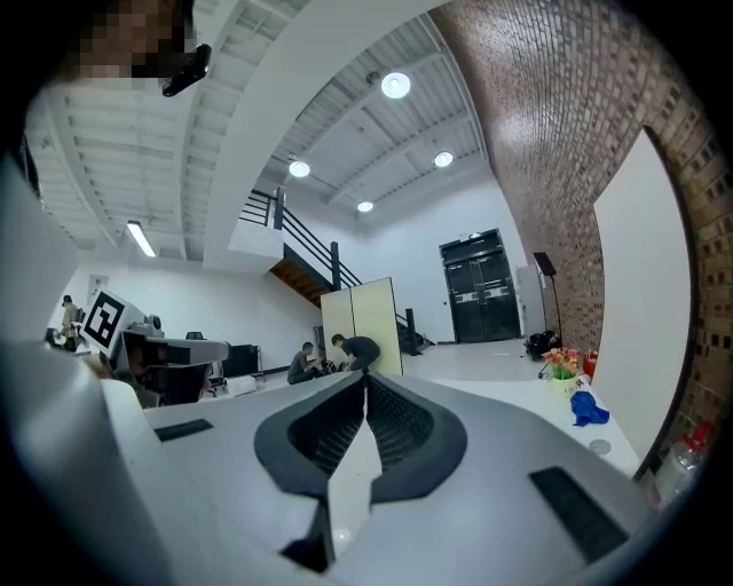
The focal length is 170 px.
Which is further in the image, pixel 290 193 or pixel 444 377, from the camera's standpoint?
pixel 290 193

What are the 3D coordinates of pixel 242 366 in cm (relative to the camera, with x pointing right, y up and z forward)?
(-256.0, -160.4, 289.2)

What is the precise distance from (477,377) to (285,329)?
446.6cm

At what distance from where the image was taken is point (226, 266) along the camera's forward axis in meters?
3.050

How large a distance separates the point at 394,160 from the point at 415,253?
327.8 cm

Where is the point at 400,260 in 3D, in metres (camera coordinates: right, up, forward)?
(1.234, 1.064, 6.368)

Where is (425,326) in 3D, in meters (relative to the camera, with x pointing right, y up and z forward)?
(1.982, -1.309, 5.650)

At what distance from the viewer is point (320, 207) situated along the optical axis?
593.3 cm

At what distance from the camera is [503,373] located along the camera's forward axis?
2170 mm

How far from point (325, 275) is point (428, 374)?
13.128ft

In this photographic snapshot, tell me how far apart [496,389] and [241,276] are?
4.861 meters

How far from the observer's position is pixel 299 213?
5.195 metres

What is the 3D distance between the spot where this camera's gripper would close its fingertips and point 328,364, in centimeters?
344.3

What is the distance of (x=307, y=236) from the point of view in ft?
16.745

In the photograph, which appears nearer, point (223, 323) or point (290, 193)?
point (223, 323)

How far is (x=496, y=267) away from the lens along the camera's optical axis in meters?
4.411

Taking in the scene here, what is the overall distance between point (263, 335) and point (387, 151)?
6.364 metres

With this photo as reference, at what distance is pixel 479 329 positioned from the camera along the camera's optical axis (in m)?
4.637

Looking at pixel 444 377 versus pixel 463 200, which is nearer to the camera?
pixel 444 377

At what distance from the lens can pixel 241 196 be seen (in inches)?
56.14

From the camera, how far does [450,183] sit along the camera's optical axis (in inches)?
205.13

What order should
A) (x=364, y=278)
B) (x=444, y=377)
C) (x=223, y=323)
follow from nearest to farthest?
(x=444, y=377)
(x=223, y=323)
(x=364, y=278)

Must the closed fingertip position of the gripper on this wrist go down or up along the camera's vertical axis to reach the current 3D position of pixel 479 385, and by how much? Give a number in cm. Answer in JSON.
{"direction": "down", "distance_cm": 44.6}

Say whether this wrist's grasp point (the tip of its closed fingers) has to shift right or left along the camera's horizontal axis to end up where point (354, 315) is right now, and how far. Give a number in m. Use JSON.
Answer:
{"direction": "left", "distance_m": 0.241}

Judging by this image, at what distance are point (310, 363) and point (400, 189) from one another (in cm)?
671.3

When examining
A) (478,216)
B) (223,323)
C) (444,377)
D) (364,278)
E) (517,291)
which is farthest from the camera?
(364,278)

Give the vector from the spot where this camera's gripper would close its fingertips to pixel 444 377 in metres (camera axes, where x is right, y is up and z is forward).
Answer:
(1.347, -1.483, 2.539)
